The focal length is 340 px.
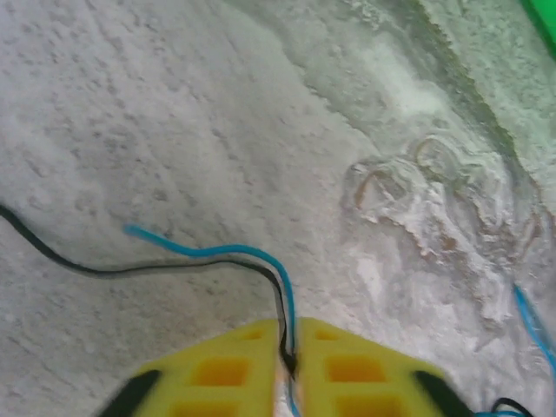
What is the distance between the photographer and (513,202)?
0.138 meters

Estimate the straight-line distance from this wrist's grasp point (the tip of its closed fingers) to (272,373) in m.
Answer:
0.030

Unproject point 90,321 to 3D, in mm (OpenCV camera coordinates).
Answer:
(-48, 28, 85)

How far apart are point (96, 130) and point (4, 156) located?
1.9 centimetres

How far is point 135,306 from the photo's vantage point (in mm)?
88

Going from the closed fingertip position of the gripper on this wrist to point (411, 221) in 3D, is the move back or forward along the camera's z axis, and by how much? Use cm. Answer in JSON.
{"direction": "forward", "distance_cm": 2.6}

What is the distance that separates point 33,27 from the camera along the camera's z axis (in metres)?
0.073

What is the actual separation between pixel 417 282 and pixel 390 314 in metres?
0.015

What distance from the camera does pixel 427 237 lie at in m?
0.123

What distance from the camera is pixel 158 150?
0.281 ft

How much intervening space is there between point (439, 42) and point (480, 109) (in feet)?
0.100

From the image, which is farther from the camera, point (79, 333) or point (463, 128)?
point (463, 128)

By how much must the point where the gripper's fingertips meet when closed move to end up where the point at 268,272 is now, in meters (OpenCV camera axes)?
(-0.006, -0.016, 0.008)

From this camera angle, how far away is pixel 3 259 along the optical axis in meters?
0.076

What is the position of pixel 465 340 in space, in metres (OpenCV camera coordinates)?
(0.075, 0.054, 0.138)

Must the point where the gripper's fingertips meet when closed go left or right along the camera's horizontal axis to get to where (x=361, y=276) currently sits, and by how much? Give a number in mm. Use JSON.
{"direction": "right", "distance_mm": 25}

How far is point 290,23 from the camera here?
0.094 meters

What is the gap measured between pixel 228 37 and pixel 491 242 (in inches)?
4.88

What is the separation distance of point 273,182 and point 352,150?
0.091 feet

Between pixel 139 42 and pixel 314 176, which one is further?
pixel 314 176

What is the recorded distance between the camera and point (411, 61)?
0.111 meters

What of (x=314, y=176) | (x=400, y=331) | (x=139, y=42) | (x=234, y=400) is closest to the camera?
(x=234, y=400)

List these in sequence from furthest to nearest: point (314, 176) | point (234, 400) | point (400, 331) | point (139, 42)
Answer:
point (400, 331), point (314, 176), point (139, 42), point (234, 400)

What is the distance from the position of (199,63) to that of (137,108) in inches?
0.76

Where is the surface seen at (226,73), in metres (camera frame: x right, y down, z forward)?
(-0.015, -0.036, 0.089)

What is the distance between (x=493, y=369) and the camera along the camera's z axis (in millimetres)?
148

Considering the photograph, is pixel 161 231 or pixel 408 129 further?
pixel 408 129
